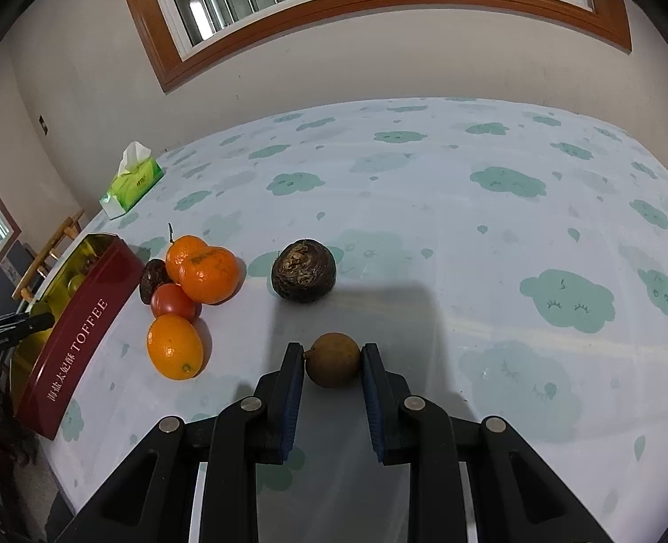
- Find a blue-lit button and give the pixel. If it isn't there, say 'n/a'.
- n/a
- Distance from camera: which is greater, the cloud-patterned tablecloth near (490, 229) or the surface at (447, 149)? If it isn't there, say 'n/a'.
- The surface at (447, 149)
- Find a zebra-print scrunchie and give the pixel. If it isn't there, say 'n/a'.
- n/a
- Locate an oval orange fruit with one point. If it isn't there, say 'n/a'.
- (174, 347)
